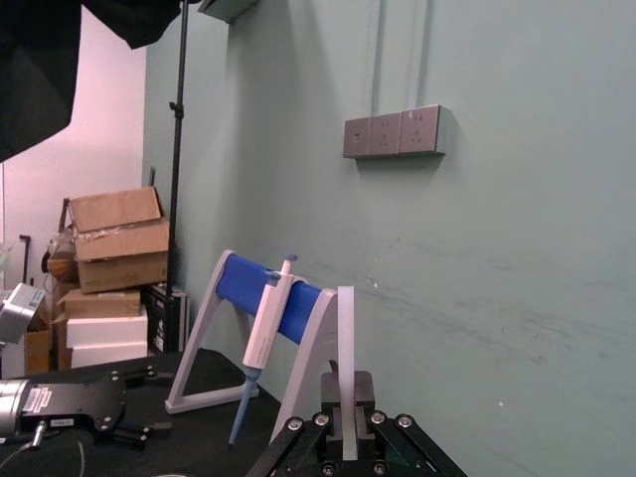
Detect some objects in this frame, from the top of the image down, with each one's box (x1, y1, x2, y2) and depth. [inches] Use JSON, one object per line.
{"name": "black softbox", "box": [0, 0, 181, 162], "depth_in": 45.0}
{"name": "wall power socket", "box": [343, 104, 451, 159], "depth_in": 29.7}
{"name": "cardboard box", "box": [70, 187, 169, 293], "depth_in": 67.7}
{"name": "cardboard box", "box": [47, 252, 79, 283], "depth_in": 77.0}
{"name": "cardboard box", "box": [51, 282, 80, 370], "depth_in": 72.2}
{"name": "cardboard box", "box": [61, 289, 140, 320], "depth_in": 66.4}
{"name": "white box", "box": [67, 306, 148, 348], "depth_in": 62.4}
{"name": "white box", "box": [72, 341, 147, 368], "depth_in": 62.7}

